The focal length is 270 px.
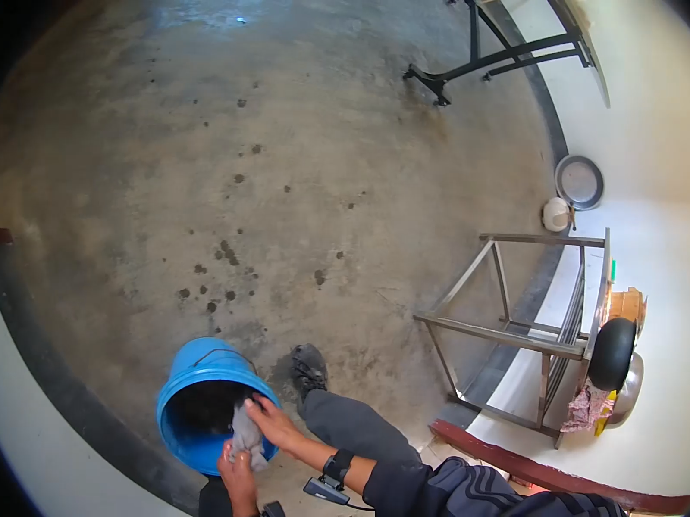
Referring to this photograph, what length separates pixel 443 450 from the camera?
1.193 metres

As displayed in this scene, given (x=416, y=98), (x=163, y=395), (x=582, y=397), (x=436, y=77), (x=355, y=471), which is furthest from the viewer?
(x=416, y=98)

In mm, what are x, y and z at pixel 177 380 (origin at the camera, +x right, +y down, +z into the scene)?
(-298, 207, 358)

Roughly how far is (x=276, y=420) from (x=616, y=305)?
122.0 cm

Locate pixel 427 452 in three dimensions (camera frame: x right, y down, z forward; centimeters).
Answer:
(43.7, 107.8, 112.5)

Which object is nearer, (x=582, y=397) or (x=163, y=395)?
(x=163, y=395)

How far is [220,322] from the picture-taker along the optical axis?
2.023ft

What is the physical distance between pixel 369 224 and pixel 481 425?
1044 mm

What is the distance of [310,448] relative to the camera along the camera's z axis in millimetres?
325

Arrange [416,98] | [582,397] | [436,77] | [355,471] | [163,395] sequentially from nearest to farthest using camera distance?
1. [355,471]
2. [163,395]
3. [582,397]
4. [436,77]
5. [416,98]

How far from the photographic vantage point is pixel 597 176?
5.796 ft

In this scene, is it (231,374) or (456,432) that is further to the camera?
(456,432)

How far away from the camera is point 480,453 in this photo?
81.7cm

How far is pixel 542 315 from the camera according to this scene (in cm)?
124.4

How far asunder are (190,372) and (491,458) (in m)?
1.169

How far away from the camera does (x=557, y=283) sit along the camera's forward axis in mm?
1391

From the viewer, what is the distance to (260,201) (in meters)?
0.667

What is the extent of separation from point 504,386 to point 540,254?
3.848 feet

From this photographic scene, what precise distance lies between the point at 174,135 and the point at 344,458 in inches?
31.13

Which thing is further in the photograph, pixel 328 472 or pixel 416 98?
pixel 416 98

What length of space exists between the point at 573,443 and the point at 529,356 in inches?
23.34

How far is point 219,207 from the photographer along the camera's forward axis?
60.9 cm

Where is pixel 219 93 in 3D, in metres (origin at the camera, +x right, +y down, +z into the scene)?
(-0.360, -0.462, 0.575)
